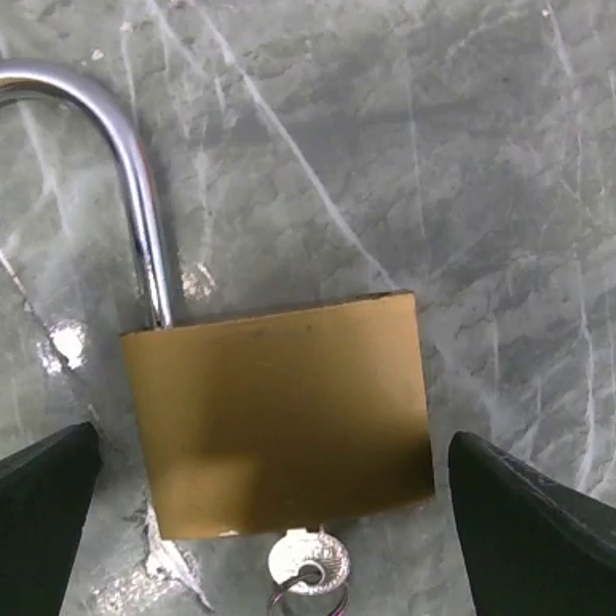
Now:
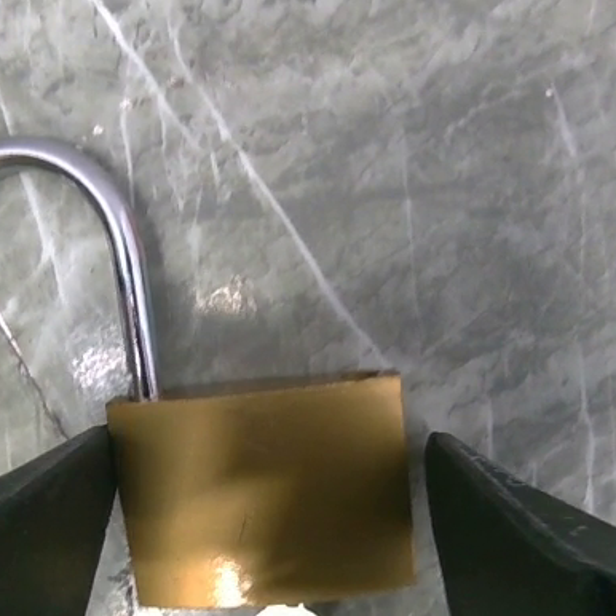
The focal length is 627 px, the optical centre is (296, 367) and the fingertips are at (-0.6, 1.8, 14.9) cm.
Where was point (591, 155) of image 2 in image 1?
[586, 75]
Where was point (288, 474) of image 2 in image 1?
[305, 397]
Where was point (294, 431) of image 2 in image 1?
[314, 350]
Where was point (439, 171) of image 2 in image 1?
[442, 93]
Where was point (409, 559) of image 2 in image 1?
[425, 477]
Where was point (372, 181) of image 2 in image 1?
[377, 104]
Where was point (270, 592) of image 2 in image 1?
[290, 518]
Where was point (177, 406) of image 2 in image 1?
[193, 332]
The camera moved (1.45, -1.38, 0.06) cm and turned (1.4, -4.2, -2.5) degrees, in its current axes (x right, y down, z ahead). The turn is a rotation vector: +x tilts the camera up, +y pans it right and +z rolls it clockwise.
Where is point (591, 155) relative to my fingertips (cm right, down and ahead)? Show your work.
In image 1: (586, 75)
Lens distortion: small
Without the rotation = (586, 75) rotated by (-1.4, 4.2, 2.5) degrees = (653, 97)
Shift in x = 653 - 591 = 62 px
Pixels from centre = 653 - 296 = 357 px
Depth = (focal length * move right - pixels from centre * move ahead) / shift = (627 * 1.45 - 357 * 0.06) / 62 = (909.15 - 21.42) / 62 = 887.73 / 62 = 14.3 cm
Right of the camera = (x - centre x) * depth / focal length = (591 - 296) * 14.3 / 627 = 6.7 cm
Down from the camera = (y - centre y) * depth / focal length = (155 - 367) * 14.3 / 627 = -4.8 cm
From the fingertips = (right, down, depth) - fingertips = (6.7, -4.8, 14.3) - (-0.6, 1.8, 14.9) = (7.3, -6.6, -0.6) cm
Would closing now pinch that exact spot? no
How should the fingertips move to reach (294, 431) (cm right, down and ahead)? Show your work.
In image 1: (314, 350)
Lens distortion: small
Without the rotation = (314, 350) rotated by (-1.4, 4.2, 2.5) degrees = (361, 367)
Shift in x = 361 - 294 = 67 px
Pixels from centre = 361 - 296 = 65 px
Depth = (focal length * move right - pixels from centre * move ahead) / shift = (627 * 1.45 - 65 * 0.06) / 67 = (909.15 - 3.9) / 67 = 905.25 / 67 = 13.5 cm
Right of the camera = (x - centre x) * depth / focal length = (294 - 296) * 13.5 / 627 = 0.0 cm
Down from the camera = (y - centre y) * depth / focal length = (431 - 367) * 13.5 / 627 = 1.4 cm
From the fingertips = (right, down, depth) - fingertips = (0.0, 1.4, 13.5) - (-0.6, 1.8, 14.9) = (0.6, -0.4, -1.4) cm
Would closing now pinch that exact spot? maybe
